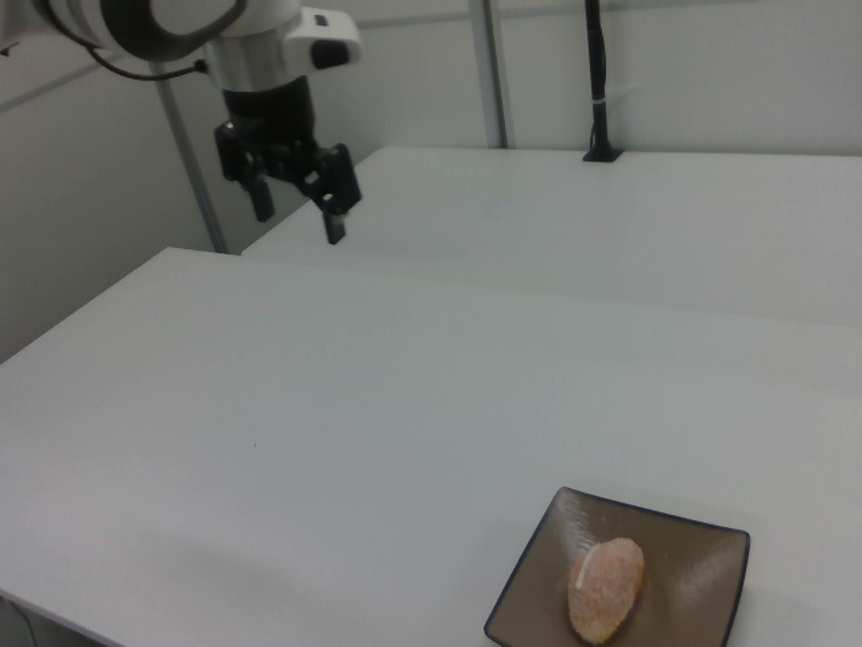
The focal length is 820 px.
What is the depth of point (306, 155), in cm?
74.1
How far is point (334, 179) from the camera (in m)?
0.738
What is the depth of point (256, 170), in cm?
78.1
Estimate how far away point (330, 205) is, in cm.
76.8
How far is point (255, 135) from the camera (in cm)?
71.9
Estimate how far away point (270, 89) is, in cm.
69.9
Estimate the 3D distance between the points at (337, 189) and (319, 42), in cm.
12.9
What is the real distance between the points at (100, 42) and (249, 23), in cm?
11.4
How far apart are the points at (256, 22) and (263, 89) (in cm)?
6.3
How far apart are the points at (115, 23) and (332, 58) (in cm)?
18.6
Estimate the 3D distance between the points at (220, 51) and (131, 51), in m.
0.095
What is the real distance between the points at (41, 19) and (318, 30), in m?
0.212
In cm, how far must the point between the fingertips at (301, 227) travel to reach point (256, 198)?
5.2
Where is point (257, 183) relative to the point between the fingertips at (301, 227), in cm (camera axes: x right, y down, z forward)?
-4.2, -4.2, -0.8
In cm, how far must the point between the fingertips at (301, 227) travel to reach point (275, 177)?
6.5
